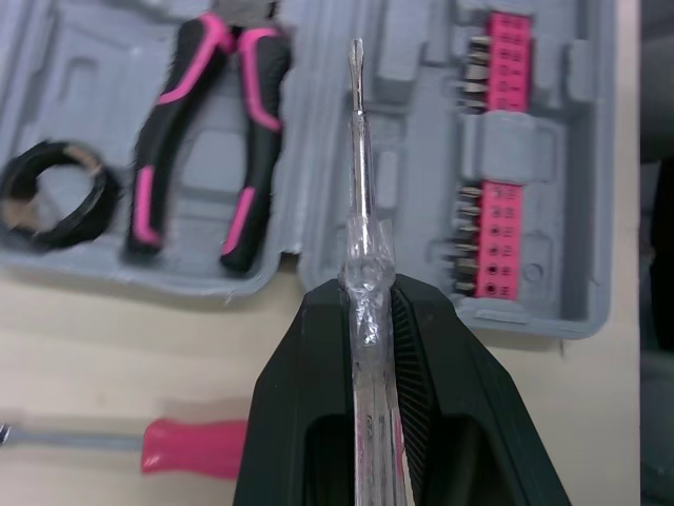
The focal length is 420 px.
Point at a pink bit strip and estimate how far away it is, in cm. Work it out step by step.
Position in the image: (249, 192)
Endpoints: (227, 253), (251, 186)
Apparent size = sqrt((251 - 227)^2 + (253 - 186)^2) = 71 px
Physical size: about 2.9 cm
Distance = focal length * physical size / apparent size = 420 * 2.9 / 71 = 17.2 cm
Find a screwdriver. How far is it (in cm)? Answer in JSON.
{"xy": [200, 448], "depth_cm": 15.6}
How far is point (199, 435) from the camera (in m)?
0.157
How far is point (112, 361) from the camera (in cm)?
17.8
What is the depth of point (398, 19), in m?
0.188
